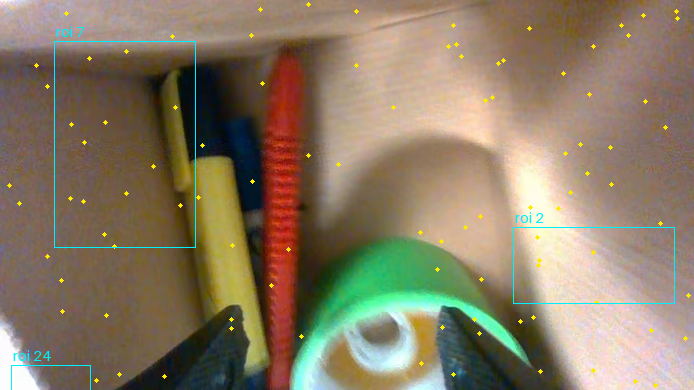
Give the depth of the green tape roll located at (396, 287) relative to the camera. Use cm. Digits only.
12.5
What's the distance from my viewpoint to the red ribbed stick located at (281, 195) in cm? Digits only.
12.9
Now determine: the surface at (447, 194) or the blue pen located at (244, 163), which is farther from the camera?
surface at (447, 194)
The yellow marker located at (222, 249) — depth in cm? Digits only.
12.5
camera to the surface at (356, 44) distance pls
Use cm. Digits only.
14.2
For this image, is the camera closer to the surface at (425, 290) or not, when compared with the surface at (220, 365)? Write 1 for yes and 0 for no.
0
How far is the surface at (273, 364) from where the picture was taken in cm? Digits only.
13.1
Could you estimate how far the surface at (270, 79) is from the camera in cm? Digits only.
13.2
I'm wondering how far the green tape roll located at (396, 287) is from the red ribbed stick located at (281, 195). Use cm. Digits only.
5.3
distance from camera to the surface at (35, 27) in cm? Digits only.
6.1
